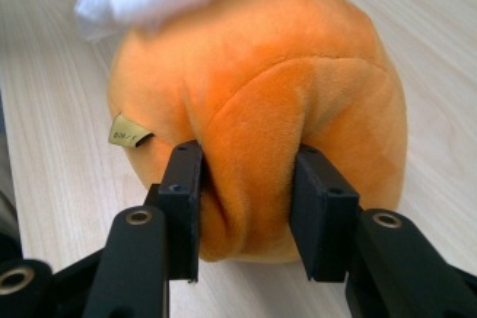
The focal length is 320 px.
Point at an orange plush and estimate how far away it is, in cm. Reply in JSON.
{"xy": [261, 76], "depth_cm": 10.0}
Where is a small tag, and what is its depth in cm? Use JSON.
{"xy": [127, 133], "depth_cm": 11.8}
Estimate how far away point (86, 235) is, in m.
0.177
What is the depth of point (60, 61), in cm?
25.5
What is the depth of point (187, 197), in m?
0.072
